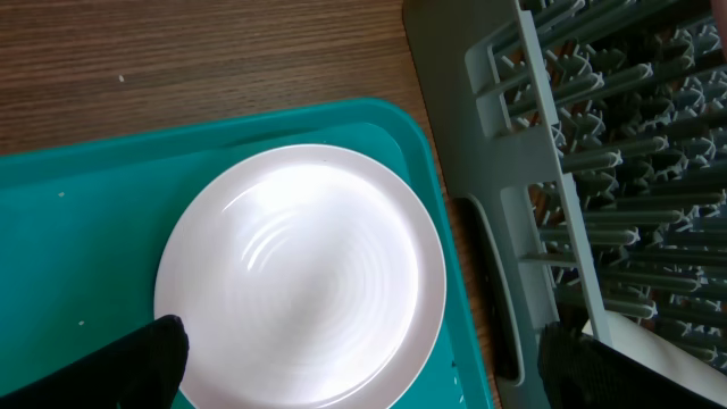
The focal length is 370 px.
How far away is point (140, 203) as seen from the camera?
0.715ft

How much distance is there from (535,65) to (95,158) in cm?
25.2

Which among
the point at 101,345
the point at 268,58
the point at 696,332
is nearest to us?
the point at 101,345

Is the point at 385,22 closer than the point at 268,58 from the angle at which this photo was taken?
No

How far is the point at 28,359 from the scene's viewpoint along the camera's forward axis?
195 millimetres

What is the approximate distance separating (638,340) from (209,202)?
29.9cm

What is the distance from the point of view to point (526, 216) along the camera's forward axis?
24.5cm

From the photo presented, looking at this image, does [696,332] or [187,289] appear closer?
[187,289]

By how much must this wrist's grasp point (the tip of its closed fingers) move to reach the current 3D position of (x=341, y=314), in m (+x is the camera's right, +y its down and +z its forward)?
(-0.015, 0.042, 0.160)

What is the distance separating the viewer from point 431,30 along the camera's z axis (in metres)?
0.269

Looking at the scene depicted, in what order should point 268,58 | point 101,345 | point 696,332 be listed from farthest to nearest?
point 696,332 > point 268,58 > point 101,345

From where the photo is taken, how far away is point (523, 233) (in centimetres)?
24.9

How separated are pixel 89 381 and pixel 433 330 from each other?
0.230m

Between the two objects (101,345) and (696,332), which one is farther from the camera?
(696,332)

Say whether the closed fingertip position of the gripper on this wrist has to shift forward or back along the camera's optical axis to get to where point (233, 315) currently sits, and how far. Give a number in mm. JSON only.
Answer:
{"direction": "forward", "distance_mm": 134}

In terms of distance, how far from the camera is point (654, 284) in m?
0.282

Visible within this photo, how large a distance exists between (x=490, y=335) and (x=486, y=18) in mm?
239

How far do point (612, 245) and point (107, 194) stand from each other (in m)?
0.403

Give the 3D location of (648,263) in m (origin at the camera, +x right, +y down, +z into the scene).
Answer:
(0.257, 0.052, 0.332)

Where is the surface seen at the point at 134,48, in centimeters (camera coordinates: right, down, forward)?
(-14.2, -9.7, 22.5)

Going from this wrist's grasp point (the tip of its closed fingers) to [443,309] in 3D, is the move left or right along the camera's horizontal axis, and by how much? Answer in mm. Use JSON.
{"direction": "right", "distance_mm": 57}

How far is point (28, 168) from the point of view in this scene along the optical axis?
19.3 cm

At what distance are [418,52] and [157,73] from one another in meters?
0.185

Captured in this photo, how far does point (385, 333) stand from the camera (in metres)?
0.265

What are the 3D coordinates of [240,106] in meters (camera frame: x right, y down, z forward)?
(-0.083, -0.066, 0.246)

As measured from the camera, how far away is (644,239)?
1.181 ft

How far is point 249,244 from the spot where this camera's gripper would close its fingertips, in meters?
0.158
